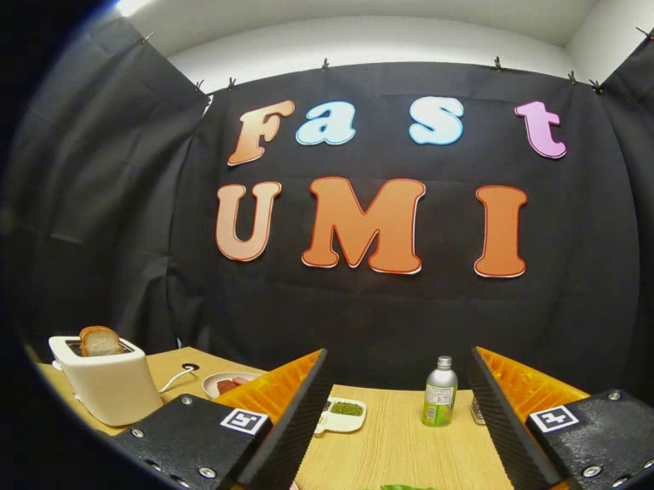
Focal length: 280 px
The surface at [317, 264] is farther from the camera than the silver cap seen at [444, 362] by 473 mm.
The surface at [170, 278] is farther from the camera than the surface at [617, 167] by 595 mm.
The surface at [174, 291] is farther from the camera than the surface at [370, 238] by 296 mm.
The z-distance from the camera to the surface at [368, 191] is 931 mm.
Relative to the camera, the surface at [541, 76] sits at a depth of 786 mm.
